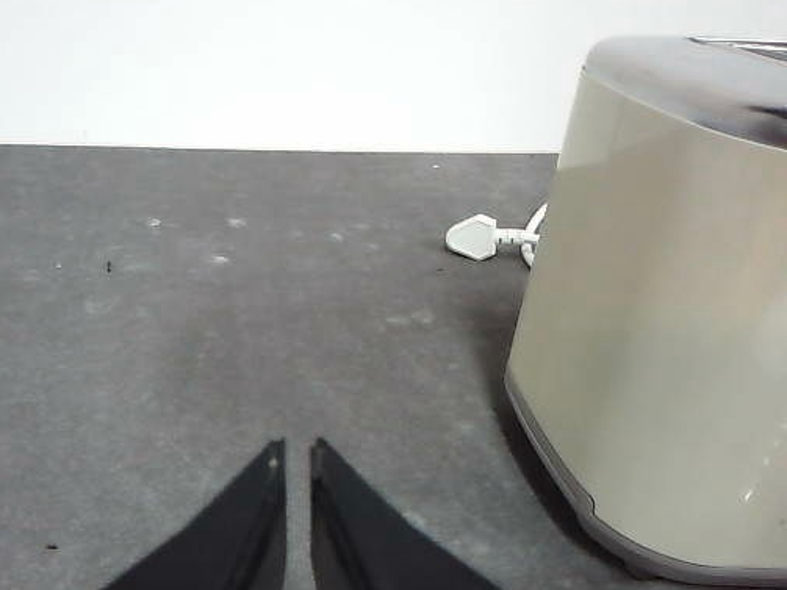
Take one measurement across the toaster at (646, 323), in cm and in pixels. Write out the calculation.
True size ≈ 19.7 cm
Endpoints: (646, 38), (646, 572)
Size in the image = 572 - 38 = 534 px
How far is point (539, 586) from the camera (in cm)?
27.1
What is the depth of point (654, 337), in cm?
23.9
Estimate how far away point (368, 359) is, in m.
0.403
